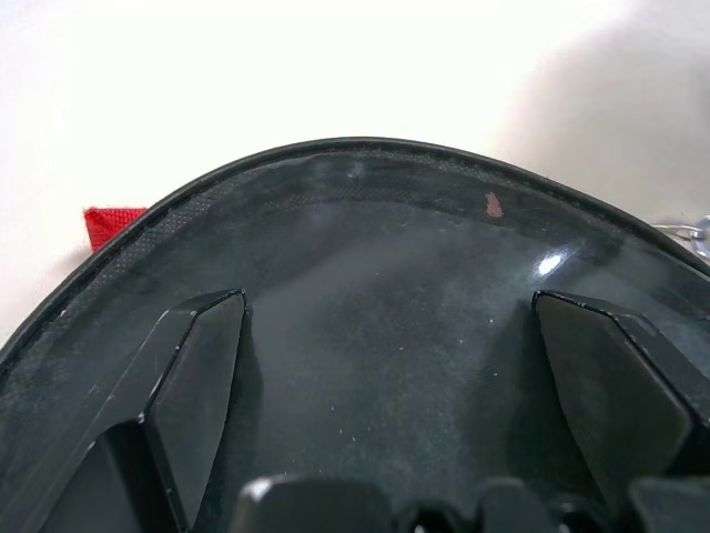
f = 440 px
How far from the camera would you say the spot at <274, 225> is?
roughly 115 millimetres
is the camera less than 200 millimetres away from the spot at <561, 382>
yes
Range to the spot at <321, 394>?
roughly 95 millimetres
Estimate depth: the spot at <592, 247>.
roughly 114 millimetres
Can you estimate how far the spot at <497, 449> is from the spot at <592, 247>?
roughly 59 millimetres
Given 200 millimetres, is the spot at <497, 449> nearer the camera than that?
yes
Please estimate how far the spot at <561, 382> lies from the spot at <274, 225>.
roughly 77 millimetres
